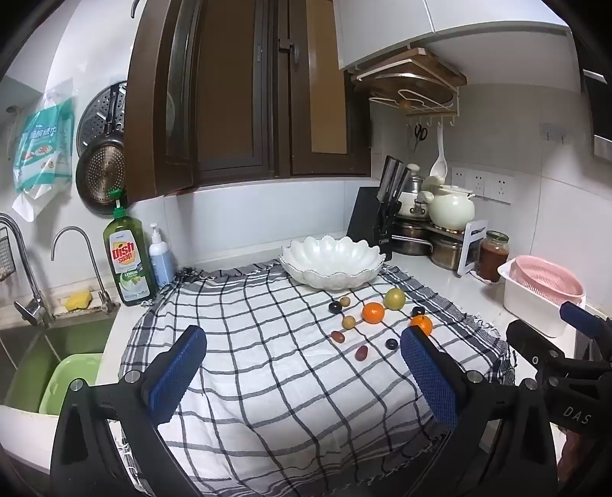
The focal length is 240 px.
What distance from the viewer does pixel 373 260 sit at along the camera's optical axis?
0.645m

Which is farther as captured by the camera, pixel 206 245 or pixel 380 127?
pixel 380 127

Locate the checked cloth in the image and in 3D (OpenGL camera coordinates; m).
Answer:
(267, 344), at (-0.063, -0.150, -0.396)

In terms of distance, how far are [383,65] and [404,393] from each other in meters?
0.789

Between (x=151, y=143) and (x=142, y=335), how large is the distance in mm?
370

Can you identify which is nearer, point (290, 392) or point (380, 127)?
point (290, 392)

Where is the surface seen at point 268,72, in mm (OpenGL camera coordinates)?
(-126, 677, -644)

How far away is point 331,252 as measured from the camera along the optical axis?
2.412 ft

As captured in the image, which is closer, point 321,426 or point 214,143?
point 321,426

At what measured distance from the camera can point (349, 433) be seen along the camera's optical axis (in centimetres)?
23.9

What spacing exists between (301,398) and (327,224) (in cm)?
62.7

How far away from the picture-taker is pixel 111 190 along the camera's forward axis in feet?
1.420

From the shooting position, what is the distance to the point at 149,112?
10.20 inches

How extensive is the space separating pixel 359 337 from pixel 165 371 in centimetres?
38.4

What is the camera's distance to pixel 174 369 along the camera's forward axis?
0.072 metres

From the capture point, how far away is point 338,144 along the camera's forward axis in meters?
0.824

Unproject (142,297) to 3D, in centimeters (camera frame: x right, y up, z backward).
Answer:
(-41.6, -9.7, -50.2)

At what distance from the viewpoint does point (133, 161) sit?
284 mm
